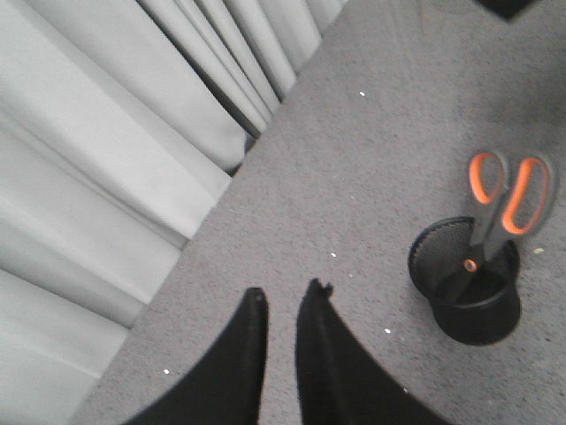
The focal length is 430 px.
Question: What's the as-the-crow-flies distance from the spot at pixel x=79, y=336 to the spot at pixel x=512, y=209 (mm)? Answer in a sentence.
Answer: The Euclidean distance from the spot at pixel x=79, y=336 to the spot at pixel x=512, y=209 measures 502 millimeters.

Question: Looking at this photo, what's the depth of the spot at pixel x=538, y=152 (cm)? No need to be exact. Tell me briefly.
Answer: The depth of the spot at pixel x=538, y=152 is 53 centimeters.

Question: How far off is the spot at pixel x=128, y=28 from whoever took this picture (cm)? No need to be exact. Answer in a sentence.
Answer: The range from the camera to the spot at pixel x=128, y=28 is 56 centimeters.

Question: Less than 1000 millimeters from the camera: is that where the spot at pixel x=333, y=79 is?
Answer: Yep

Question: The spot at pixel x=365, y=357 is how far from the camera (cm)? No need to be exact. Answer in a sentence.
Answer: Looking through the camera, the spot at pixel x=365, y=357 is about 9 centimeters away.

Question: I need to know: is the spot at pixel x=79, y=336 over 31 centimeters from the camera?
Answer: Yep

